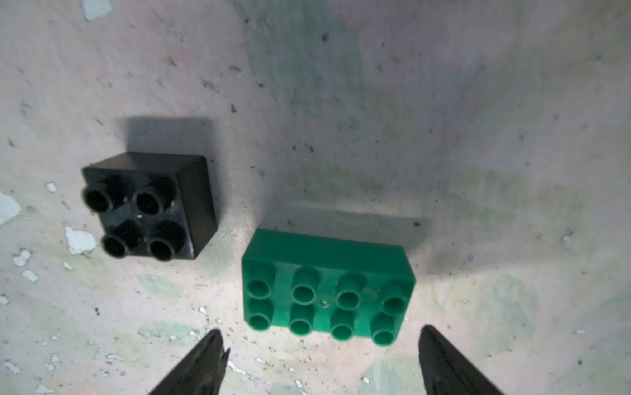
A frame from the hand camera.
The estimated depth of the spot at (525, 175) from the camera is 8.9 cm.
The vector from the dark green eight-stud lego brick seen at (326, 289) to the spot at (538, 78) has a length of 9.6 cm.
The black four-stud brick seen at (147, 205) appears at a camera distance of 8.1 cm.
distance from the black four-stud brick seen at (147, 205) to the spot at (338, 18) is roughly 8.3 cm
